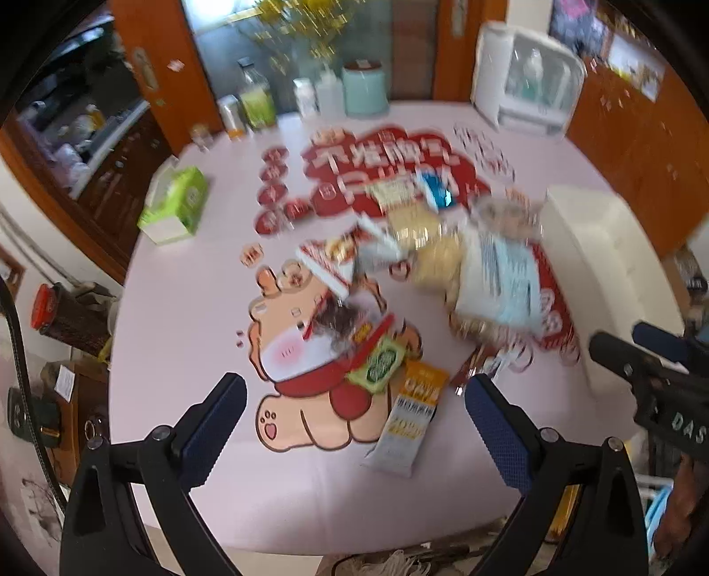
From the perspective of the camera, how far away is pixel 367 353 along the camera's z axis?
29.1 centimetres

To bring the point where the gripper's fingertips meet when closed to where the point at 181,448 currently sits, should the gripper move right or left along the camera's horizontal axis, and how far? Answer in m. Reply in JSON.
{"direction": "left", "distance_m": 0.050}

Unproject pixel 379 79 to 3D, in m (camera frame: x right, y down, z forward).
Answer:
(0.060, -0.496, 0.463)

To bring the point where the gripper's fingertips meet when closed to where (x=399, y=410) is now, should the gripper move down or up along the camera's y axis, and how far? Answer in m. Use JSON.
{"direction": "down", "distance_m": 0.077}

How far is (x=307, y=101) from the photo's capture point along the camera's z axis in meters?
0.512

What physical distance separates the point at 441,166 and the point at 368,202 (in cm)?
17.7

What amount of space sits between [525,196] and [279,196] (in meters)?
0.456

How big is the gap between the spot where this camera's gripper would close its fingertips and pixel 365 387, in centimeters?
15.7

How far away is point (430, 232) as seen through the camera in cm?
31.8

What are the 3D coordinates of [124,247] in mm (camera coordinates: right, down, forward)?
(-1185, -275, 1026)

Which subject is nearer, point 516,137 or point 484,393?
point 484,393

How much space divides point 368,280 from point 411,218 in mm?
98

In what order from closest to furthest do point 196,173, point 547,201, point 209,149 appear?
point 547,201 < point 196,173 < point 209,149

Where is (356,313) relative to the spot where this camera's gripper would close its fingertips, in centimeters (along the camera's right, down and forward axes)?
(0.5, -1.9, 18.6)

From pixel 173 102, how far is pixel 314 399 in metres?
0.801

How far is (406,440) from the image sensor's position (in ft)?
0.809

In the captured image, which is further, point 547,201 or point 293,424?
point 547,201

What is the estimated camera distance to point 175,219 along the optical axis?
1.215 feet

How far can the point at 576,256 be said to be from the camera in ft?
0.890

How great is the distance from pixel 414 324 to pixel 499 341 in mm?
107

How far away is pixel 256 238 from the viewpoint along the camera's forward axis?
1.299ft

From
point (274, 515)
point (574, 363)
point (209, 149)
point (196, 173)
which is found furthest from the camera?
point (209, 149)

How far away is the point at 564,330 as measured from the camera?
29.9 cm

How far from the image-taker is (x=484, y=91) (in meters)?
0.476

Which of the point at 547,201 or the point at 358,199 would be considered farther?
the point at 358,199

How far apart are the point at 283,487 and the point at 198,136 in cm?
74.7

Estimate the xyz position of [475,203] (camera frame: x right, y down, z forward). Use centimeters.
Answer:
(18.3, -14.4, 35.8)
